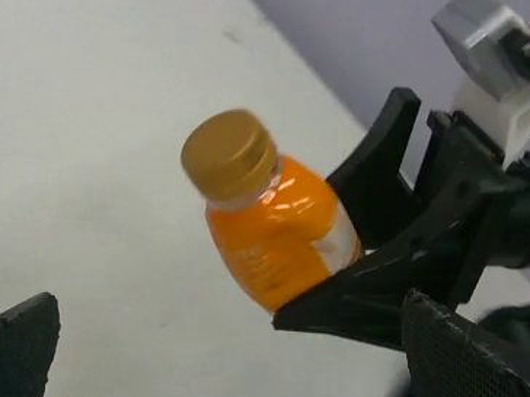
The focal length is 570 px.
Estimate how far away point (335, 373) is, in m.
0.56
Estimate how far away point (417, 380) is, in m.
0.14
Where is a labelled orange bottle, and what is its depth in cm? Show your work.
Location: (284, 237)
Endpoints: (211, 234), (311, 171)
Size in the image = sqrt((311 - 211)^2 + (234 - 171)^2) = 118 px
Actual size: about 5.5 cm
Depth = focal length * actual size / size in the image = 570 * 5.5 / 118 = 26.6 cm
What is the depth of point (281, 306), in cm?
28.2
